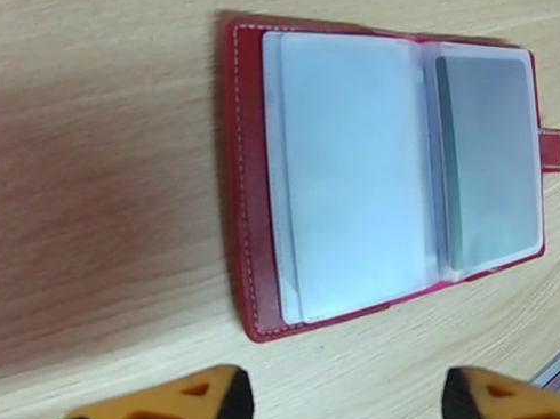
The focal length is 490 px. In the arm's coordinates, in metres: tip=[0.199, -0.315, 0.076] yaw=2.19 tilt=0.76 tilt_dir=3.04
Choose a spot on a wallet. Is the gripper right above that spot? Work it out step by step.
Wallet: pixel (390, 156)
Spot straight below the gripper: (233, 313)
Gap right in the image ≈ 0.053 m
Gap up in the image ≈ 0.052 m
Image right, in the arm's axes = (cos(yaw), sin(yaw)) = (cos(2.19), sin(2.19)) = (-0.580, 0.814)
Image up, in the arm's axes = (-sin(yaw), cos(yaw)) = (-0.814, -0.580)
Move = gap right × image right + gap up × image up = 0.053 × (-0.580, 0.814) + 0.052 × (-0.814, -0.580) = (-0.073, 0.013) m
Target = tip + move = (0.199, -0.315) + (-0.073, 0.013) = (0.126, -0.302) m
Length of the move = √((-0.073)² + 0.013²) = 0.074 m
Lined up (within 0.02 m)? 0.074 ≥ 0.02, so no
